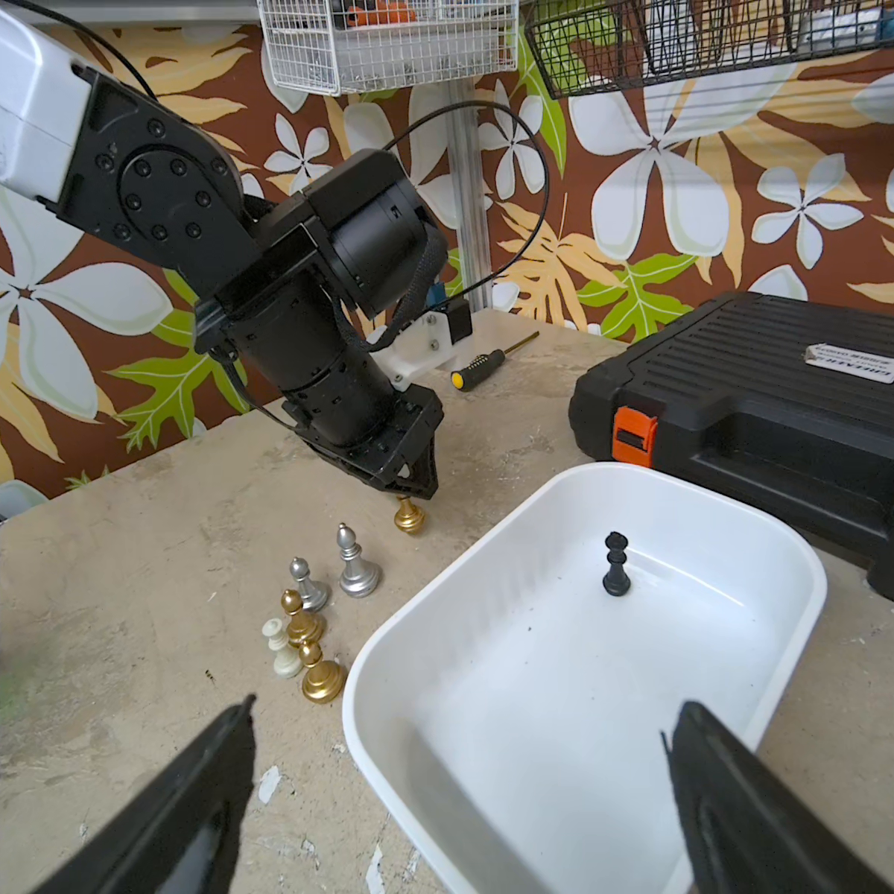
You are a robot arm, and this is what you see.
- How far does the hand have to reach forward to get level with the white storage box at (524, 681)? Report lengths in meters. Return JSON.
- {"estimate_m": 0.15}
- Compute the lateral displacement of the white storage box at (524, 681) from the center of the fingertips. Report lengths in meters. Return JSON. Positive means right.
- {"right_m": 0.04}
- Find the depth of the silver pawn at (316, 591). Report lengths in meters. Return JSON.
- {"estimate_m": 0.38}
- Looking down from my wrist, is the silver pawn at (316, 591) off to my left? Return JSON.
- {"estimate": true}
